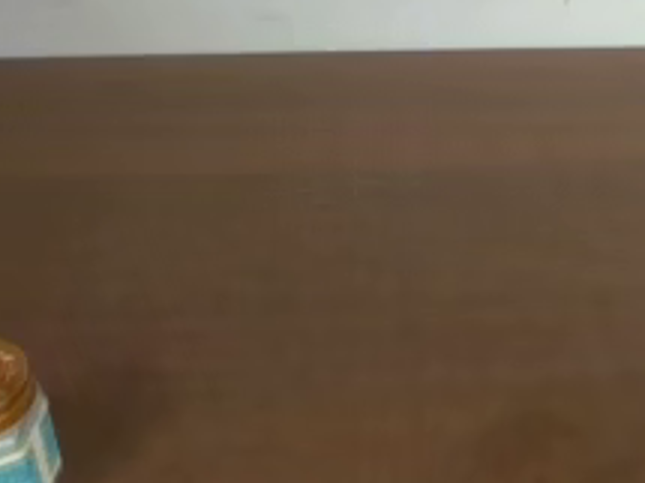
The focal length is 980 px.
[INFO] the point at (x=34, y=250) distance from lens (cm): 45
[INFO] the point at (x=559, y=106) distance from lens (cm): 55
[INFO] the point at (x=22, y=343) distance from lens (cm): 39
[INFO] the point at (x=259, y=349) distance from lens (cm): 38
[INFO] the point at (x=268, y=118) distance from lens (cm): 54
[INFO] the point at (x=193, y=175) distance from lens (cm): 50
